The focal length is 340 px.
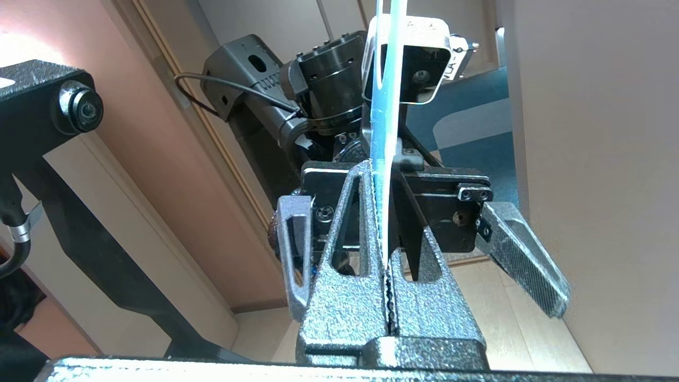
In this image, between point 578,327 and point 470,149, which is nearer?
point 578,327

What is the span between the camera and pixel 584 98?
57.9 centimetres

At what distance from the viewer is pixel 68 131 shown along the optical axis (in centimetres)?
14.2

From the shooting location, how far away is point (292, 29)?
1715 millimetres

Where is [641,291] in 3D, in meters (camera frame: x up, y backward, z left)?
(-0.166, -0.566, -0.505)

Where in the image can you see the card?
[384, 79]

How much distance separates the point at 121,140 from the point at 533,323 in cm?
132.5

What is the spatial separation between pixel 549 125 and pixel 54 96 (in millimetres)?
858

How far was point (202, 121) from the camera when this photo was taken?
2.953 ft

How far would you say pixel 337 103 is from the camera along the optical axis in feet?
0.865

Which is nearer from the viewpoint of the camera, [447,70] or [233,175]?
[447,70]

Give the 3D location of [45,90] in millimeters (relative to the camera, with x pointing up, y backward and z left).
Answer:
(38, -128, 110)

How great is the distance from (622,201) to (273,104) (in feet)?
1.877

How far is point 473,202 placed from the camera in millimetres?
200

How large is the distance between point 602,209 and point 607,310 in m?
0.245

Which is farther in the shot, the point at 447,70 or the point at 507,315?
the point at 507,315

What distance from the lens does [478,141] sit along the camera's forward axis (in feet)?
6.324

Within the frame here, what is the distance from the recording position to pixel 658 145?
43.7 centimetres
